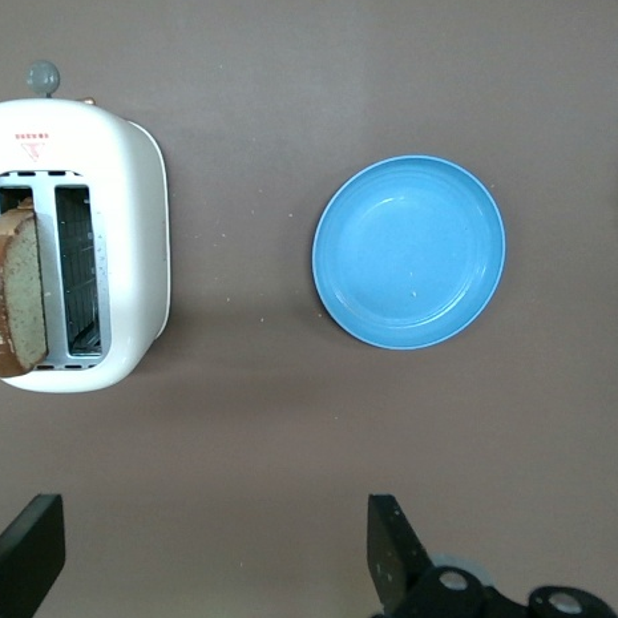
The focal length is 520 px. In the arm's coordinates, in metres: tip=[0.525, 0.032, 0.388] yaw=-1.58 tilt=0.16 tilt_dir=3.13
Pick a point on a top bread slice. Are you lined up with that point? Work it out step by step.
Top bread slice: pixel (4, 254)
Going straight down, the gripper lands at: (240, 276)
Offset right in the picture ≈ -0.142 m
Offset up in the picture ≈ 0.059 m
Picture right, in the arm's axes = (cos(yaw), sin(yaw)) = (cos(-1.58), sin(-1.58)) = (-0.009, -1.000)
Picture up, in the arm's axes = (-sin(yaw), cos(yaw)) = (1.000, -0.009)
Move = offset right × picture right + offset up × picture up = -0.142 × (-0.009, -1.000) + 0.059 × (1.000, -0.009) = (0.060, 0.141) m
New position = tip + move = (0.525, 0.032) + (0.060, 0.141) = (0.585, 0.173) m
Length of the move = √(0.060² + 0.141²) = 0.153 m
Lined up (within 0.02 m)? 0.153 ≥ 0.02, so no
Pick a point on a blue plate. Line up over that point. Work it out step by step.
Blue plate: pixel (410, 243)
Going straight down, the gripper lands at: (240, 276)
Offset right in the picture ≈ 0.179 m
Offset up in the picture ≈ 0.033 m
Picture right, in the arm's axes = (cos(yaw), sin(yaw)) = (cos(-1.58), sin(-1.58)) = (-0.009, -1.000)
Picture up, in the arm's axes = (-sin(yaw), cos(yaw)) = (1.000, -0.009)
Move = offset right × picture right + offset up × picture up = 0.179 × (-0.009, -1.000) + 0.033 × (1.000, -0.009) = (0.031, -0.179) m
New position = tip + move = (0.525, 0.032) + (0.031, -0.179) = (0.556, -0.147) m
Length of the move = √(0.031² + (-0.179)²) = 0.182 m
Already lined up (within 0.02 m)? 0.182 ≥ 0.02, so no
